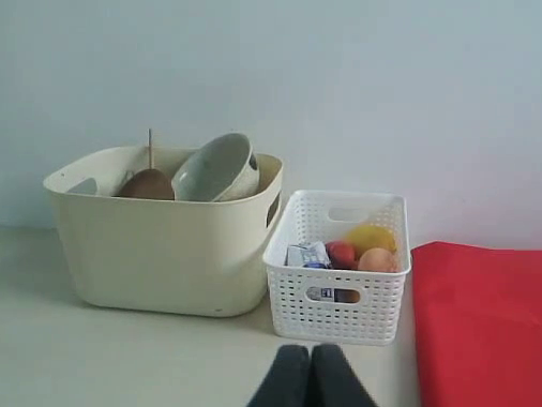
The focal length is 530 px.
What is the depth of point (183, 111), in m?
0.689
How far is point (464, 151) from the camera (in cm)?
65.4
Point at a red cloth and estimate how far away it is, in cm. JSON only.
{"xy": [524, 352], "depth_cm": 51.2}
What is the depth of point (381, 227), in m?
0.675
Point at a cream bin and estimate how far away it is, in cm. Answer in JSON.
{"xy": [165, 251], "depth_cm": 54.4}
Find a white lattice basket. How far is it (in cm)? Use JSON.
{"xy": [339, 285], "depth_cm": 50.9}
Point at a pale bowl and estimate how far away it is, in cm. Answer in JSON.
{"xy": [216, 165], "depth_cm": 63.4}
